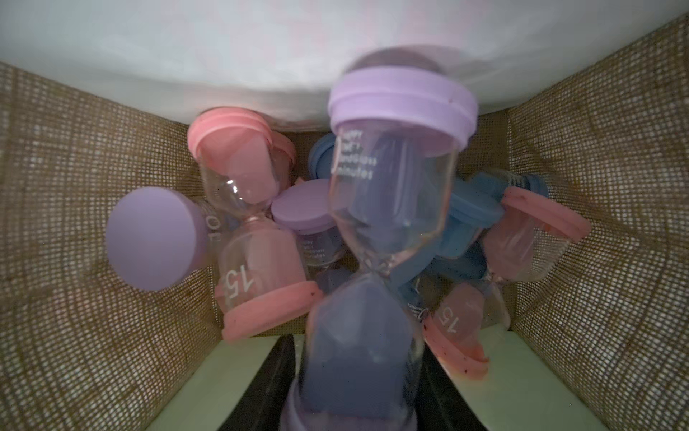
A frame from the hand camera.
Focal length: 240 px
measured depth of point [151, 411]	4.7 inches.
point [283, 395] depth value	2.9 inches.
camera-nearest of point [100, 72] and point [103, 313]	Point [100, 72].
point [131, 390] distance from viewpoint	4.5 inches.
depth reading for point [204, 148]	4.5 inches.
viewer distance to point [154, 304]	5.0 inches.
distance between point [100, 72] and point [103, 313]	3.6 inches.
